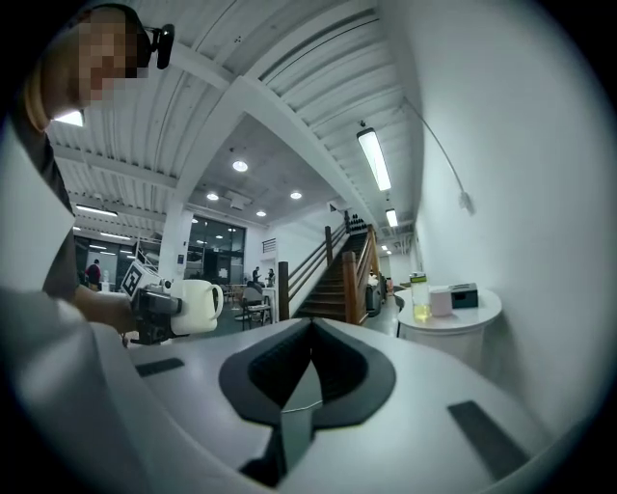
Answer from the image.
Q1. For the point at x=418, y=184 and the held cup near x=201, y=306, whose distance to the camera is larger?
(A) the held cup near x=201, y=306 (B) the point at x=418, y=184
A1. (B) the point at x=418, y=184

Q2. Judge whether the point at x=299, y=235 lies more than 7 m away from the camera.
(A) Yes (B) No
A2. (B) No

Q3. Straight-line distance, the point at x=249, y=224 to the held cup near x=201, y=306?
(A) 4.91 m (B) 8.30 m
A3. (B) 8.30 m

